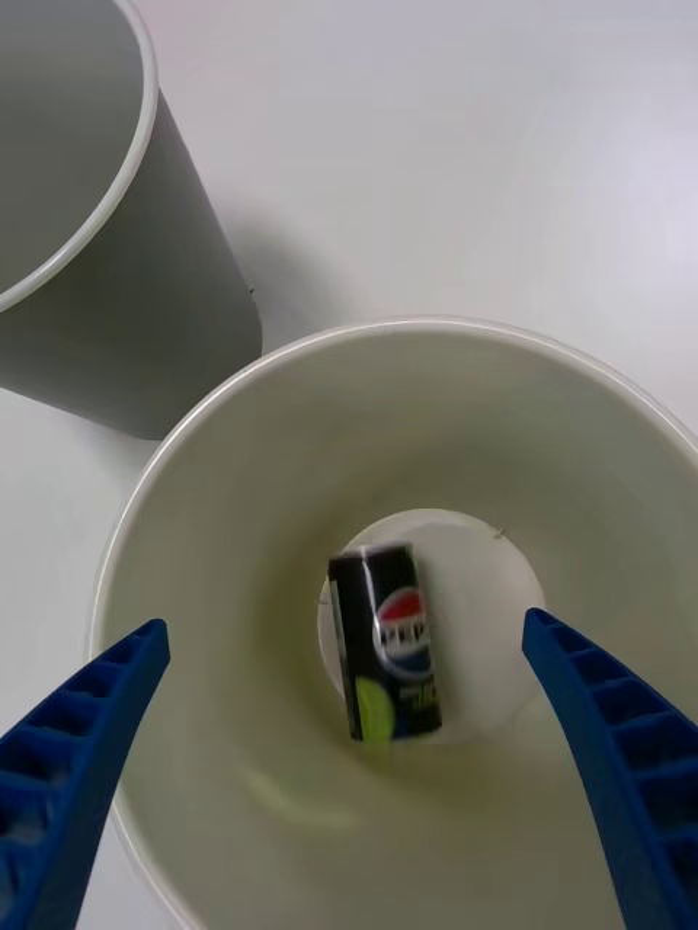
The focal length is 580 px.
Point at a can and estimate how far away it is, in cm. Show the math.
Location: (378, 612)
Edges: (370, 547), (397, 739)
Span in pixels = √((397 - 370)² + (739 - 547)²) = 194 px
Actual span ≈ 11.0 cm
Depth = focal length · actual span / span in pixels = 580 · 11.0 / 194 = 32.9 cm
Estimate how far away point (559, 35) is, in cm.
48.6
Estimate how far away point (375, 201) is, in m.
0.47
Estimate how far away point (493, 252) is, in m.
0.45
